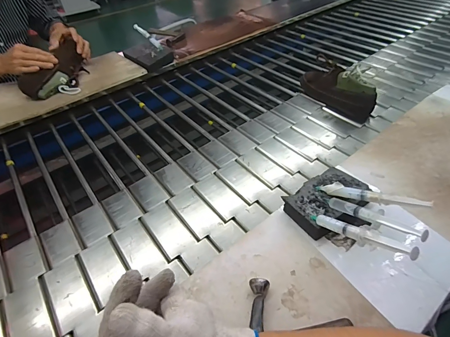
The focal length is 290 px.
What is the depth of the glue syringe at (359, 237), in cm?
37.4
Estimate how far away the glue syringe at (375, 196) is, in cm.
44.3
